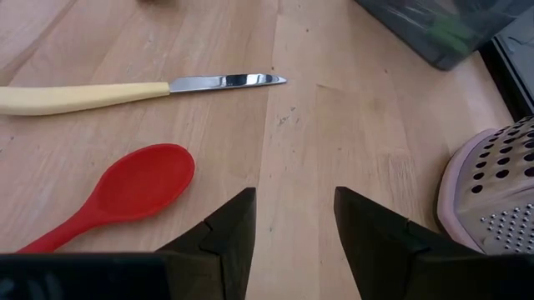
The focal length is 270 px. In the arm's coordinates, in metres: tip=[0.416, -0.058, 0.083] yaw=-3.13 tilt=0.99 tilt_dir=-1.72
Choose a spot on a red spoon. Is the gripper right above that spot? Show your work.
Red spoon: pixel (145, 180)
Spot straight below the gripper: (256, 250)
Offset right in the picture ≈ -0.075 m
Offset up in the picture ≈ 0.034 m
Picture right, in the arm's axes = (cos(yaw), sin(yaw)) = (cos(-3.13), sin(-3.13)) = (-1.000, -0.012)
Picture up, in the arm's axes = (-sin(yaw), cos(yaw)) = (0.012, -1.000)
Move = offset right × picture right + offset up × picture up = -0.075 × (-1.000, -0.012) + 0.034 × (0.012, -1.000) = (0.075, -0.033) m
New position = tip + move = (0.416, -0.058) + (0.075, -0.033) = (0.491, -0.091) m
Length of the move = √(0.075² + (-0.033)²) = 0.082 m
Lined up (within 0.02 m)? 0.082 ≥ 0.02, so no
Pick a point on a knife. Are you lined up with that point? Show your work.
Knife: pixel (25, 101)
Spot straight below the gripper: (256, 250)
Offset right in the picture ≈ -0.160 m
Offset up in the picture ≈ 0.079 m
Picture right, in the arm's axes = (cos(yaw), sin(yaw)) = (cos(-3.13), sin(-3.13)) = (-1.000, -0.012)
Picture up, in the arm's axes = (-sin(yaw), cos(yaw)) = (0.012, -1.000)
Move = offset right × picture right + offset up × picture up = -0.160 × (-1.000, -0.012) + 0.079 × (0.012, -1.000) = (0.161, -0.077) m
New position = tip + move = (0.416, -0.058) + (0.161, -0.077) = (0.577, -0.135) m
Length of the move = √(0.161² + (-0.077)²) = 0.178 m
Lined up (within 0.02 m)? 0.178 ≥ 0.02, so no
